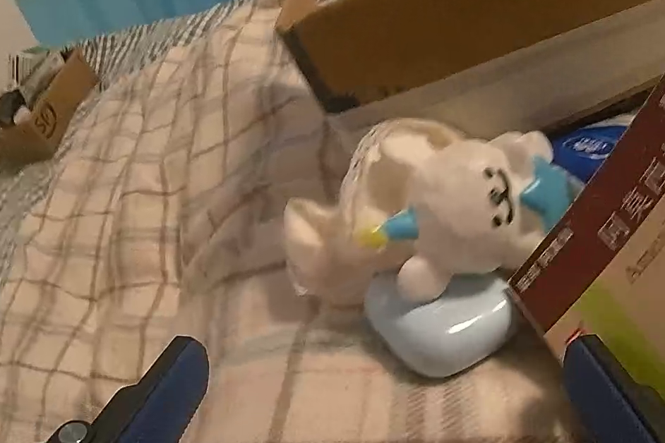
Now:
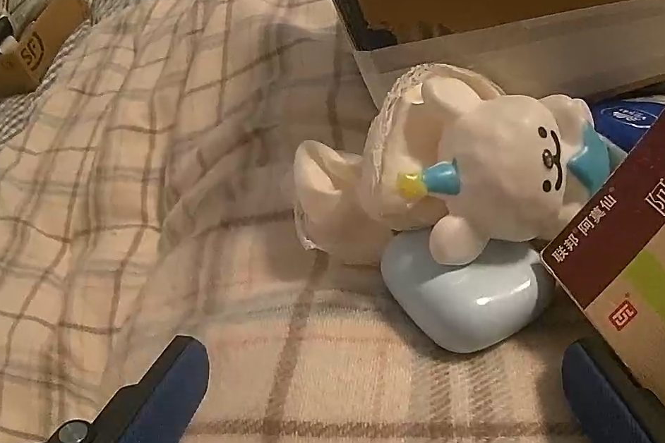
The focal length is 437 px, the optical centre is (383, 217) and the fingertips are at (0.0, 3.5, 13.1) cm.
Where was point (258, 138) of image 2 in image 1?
[260, 195]
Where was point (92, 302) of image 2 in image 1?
[120, 355]
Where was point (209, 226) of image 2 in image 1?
[218, 280]
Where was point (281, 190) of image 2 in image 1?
[278, 243]
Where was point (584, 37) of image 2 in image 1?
[539, 71]
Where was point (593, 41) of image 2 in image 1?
[548, 72]
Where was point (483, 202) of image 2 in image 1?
[441, 243]
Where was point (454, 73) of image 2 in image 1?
[412, 127]
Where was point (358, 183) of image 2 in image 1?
[336, 234]
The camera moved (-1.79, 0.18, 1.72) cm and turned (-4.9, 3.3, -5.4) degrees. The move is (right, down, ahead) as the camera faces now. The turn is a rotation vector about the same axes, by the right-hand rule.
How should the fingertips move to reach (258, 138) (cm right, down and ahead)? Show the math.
In image 1: (260, 195)
Lens distortion: small
With the camera's turn undone = (260, 195) rotated by (4.9, -3.3, 5.4) degrees = (236, 144)
Parallax in x = 236 − 258 = -22 px
Pixels from centre = 236 − 383 = -147 px
Depth = (focal length × move right − pixels from centre × move ahead) / parallax = (437 × (-1.79) − (-147) × 1.72) / (-22) = (-782.23 − (-252.84)) / (-22) = -529.39 / (-22) = 24.1 cm
Right of the camera ≈ -7.2 cm
Down from the camera ≈ -4.5 cm
Offset = (right, down, depth) − fingertips = (-7.2, -4.5, 24.1) − (0.0, 3.5, 13.1) = (-7.2, -8.0, 11.0) cm
Between the fingers? no
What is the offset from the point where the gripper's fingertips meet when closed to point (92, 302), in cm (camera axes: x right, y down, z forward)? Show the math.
In image 1: (120, 355)
Lens distortion: too large to triangulate
Estimated depth ≈ 26.3 cm
Right of the camera ≈ -21.3 cm
Down from the camera ≈ 6.3 cm
Offset = (right, down, depth) − fingertips = (-21.3, 6.3, 26.3) − (0.0, 3.5, 13.1) = (-21.3, 2.8, 13.2) cm
Between the fingers? no
